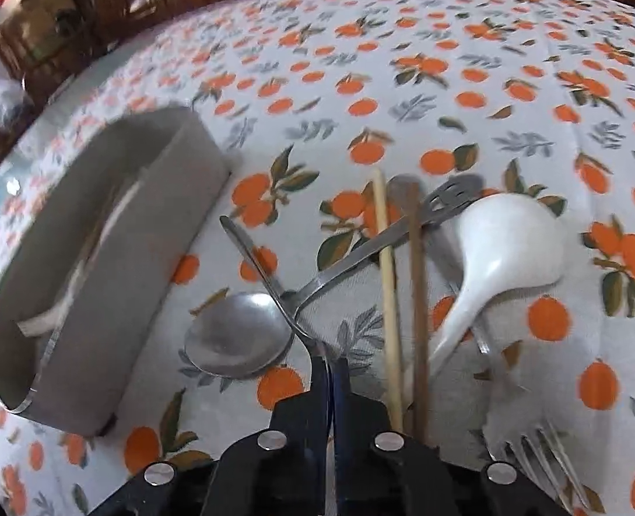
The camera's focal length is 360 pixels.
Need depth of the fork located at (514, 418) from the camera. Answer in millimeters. It's 112 mm away.
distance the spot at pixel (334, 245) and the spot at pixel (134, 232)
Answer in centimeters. Looks like 10 cm.
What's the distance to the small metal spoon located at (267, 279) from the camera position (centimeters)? 18 cm, roughly.
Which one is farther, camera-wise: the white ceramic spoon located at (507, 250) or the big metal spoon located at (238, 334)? I'd go with the big metal spoon.
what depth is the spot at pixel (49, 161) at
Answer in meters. Roughly 0.42 m.
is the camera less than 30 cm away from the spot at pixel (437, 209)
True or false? true
